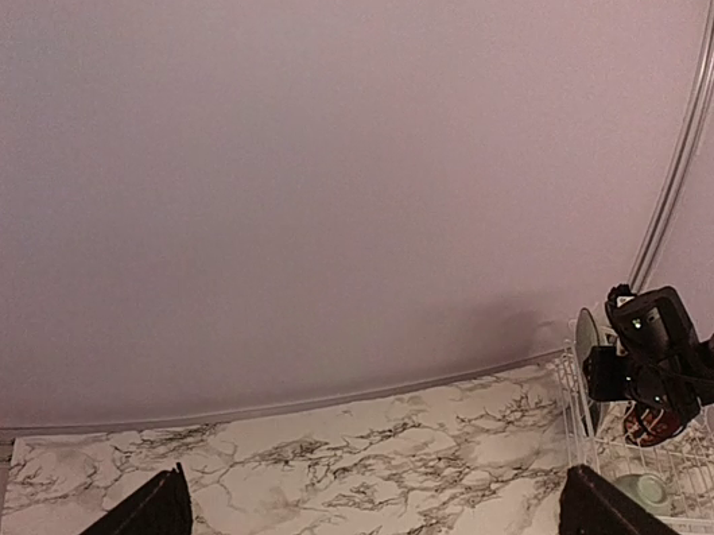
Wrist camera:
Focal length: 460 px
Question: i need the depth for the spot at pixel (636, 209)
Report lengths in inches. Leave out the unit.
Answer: 29.5

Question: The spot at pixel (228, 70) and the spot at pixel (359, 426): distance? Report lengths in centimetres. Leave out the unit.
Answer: 48.4

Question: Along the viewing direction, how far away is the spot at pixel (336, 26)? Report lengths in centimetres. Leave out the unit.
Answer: 42.4

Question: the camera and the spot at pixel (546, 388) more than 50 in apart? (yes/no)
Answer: no

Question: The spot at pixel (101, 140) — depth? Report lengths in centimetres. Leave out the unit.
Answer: 39.4

